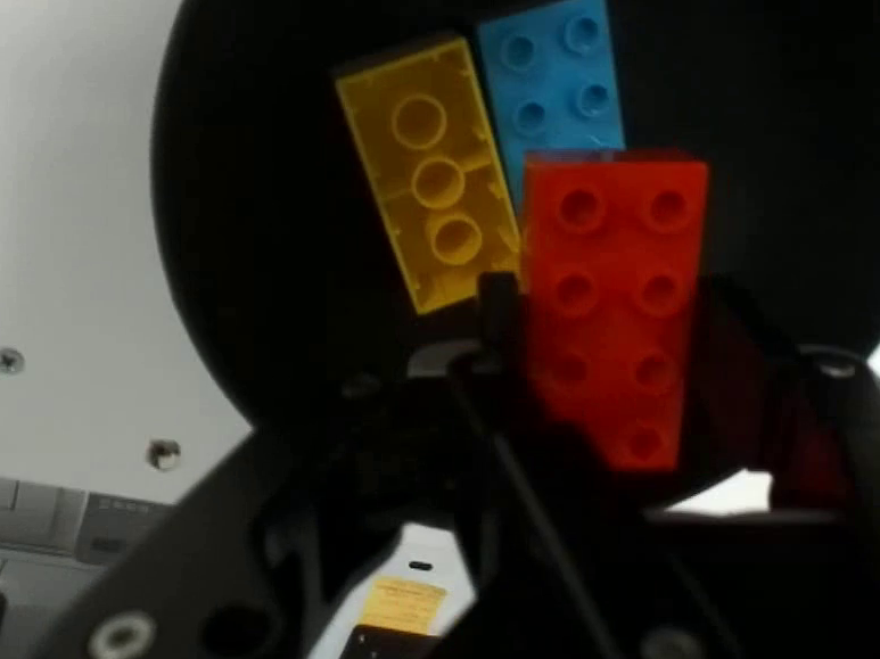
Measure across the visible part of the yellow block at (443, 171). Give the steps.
True size ≈ 3.2 cm
Opposite edges: (373, 195), (497, 154)
Size in pixels = √((497 - 373)² + (195 - 154)²) = 131 px
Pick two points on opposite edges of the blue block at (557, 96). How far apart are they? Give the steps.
True size ≈ 3.0 cm
Opposite edges: (491, 112), (618, 83)
Size in pixels = √((618 - 491)² + (112 - 83)²) = 130 px
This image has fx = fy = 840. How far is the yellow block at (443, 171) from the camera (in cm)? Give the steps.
Distance = focal length × true size / size in pixels = 840 × 3.2 / 131 = 20.5 cm
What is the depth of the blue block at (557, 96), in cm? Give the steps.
Distance = focal length × true size / size in pixels = 840 × 3.0 / 130 = 19.4 cm
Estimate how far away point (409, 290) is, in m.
0.216
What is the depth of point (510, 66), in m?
0.192
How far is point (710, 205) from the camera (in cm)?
23.7
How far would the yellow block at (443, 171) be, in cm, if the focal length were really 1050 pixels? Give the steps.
Distance = focal length × true size / size in pixels = 1050 × 3.2 / 131 = 25.6 cm
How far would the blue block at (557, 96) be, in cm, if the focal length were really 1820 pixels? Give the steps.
Distance = focal length × true size / size in pixels = 1820 × 3.0 / 130 = 42.0 cm
